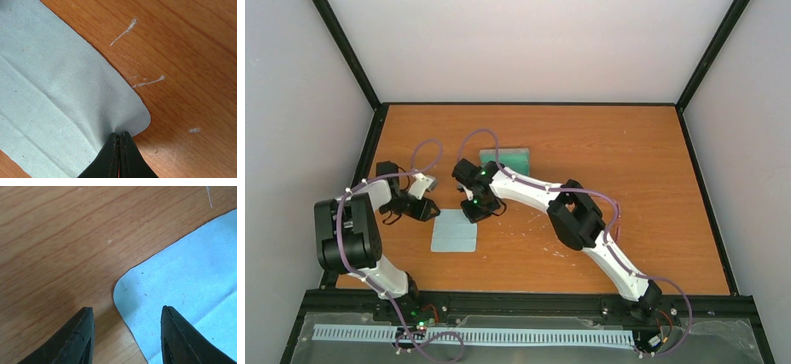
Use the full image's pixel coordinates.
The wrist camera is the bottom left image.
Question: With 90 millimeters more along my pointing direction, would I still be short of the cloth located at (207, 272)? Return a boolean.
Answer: False

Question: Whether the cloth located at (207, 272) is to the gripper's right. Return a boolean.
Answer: True

